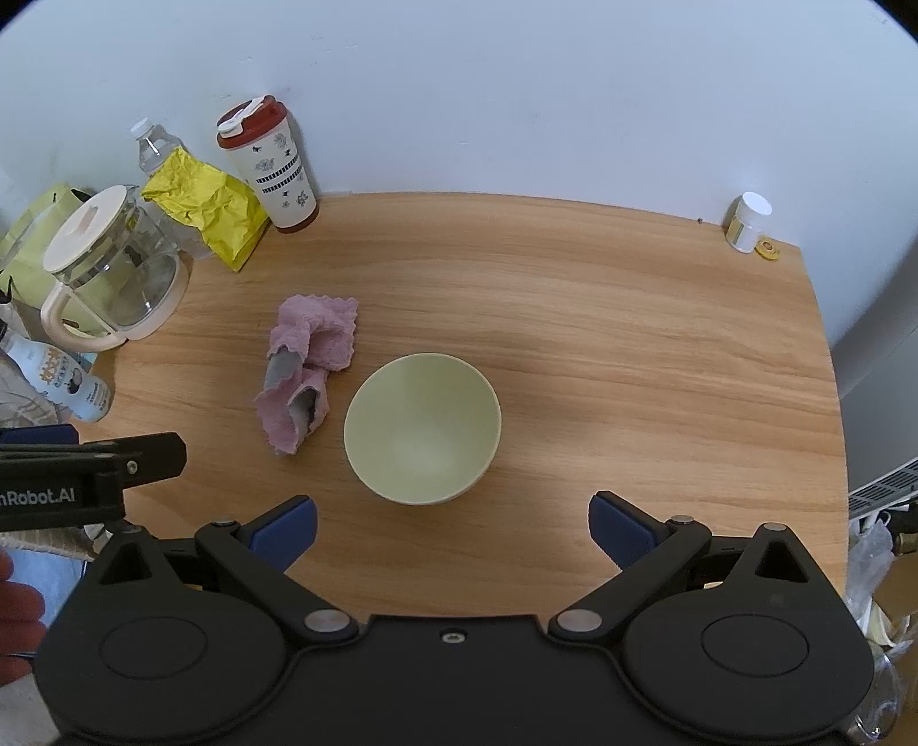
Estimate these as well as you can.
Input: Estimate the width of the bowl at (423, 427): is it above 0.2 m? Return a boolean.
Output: false
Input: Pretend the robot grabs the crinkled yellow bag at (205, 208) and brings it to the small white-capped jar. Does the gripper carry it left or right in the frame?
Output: right
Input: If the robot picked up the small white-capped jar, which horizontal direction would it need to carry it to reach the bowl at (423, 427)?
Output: left
